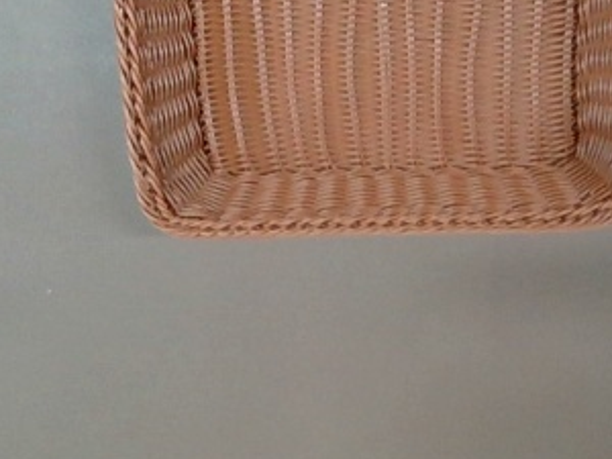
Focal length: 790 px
Input: Where in the image do you see the empty brown wicker basket, and how far from the camera (in inches)?
Output: 141,41, 21.0 in
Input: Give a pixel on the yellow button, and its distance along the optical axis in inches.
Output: I can't spot any yellow button.
Input: Estimate how far from the lens the surface at 31,25 is.
Output: ~23.6 in
